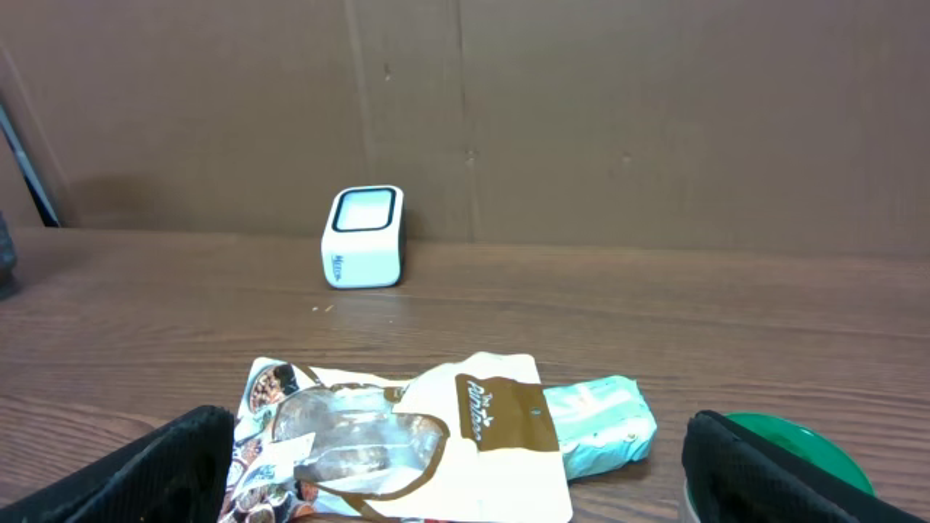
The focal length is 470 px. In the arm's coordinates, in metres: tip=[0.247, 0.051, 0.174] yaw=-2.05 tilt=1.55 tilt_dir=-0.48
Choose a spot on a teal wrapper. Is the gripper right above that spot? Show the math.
Teal wrapper: at (599, 408)
Going straight down, the gripper lands: below the image
Error right in the image ≈ 0.081 m
Error up in the image ≈ 0.171 m
Image right, in the arm's axes = (cos(yaw), sin(yaw)) = (cos(-2.05), sin(-2.05)) = (-0.461, -0.887)
Image up, in the arm's axes = (-sin(yaw), cos(yaw)) = (0.887, -0.461)
Move = error right × image right + error up × image up = 0.081 × (-0.461, -0.887) + 0.171 × (0.887, -0.461) = (0.114, -0.151) m
New position = tip + move = (0.247, 0.051) + (0.114, -0.151) = (0.361, -0.100) m
Distance to move = √(0.114² + (-0.151)²) = 0.189 m
Lined up (within 0.02 m)? 0.189 ≥ 0.02, so no
